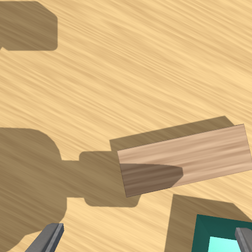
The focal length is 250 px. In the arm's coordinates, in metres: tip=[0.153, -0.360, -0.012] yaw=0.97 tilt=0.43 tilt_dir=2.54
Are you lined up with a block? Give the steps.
Block: pixel (185, 160)
Spot straight below the gripper: (151, 193)
Gap right in the picture ≈ 0.020 m
Gap up in the picture ≈ 0.024 m
Picture right, in the arm's axes = (cos(yaw), sin(yaw)) = (cos(0.97), sin(0.97)) = (0.565, 0.825)
Picture up, in the arm's axes = (-sin(yaw), cos(yaw)) = (-0.825, 0.565)
Move = gap right · picture right + gap up · picture up = 0.020 · (0.565, 0.825) + 0.024 · (-0.825, 0.565) = (-0.008, 0.030) m
New position = tip + move = (0.153, -0.360) + (-0.008, 0.030) = (0.145, -0.330) m
Distance to move = √((-0.008)² + 0.030²) = 0.031 m
Lined up (within 0.02 m)? 0.031 ≥ 0.02, so no
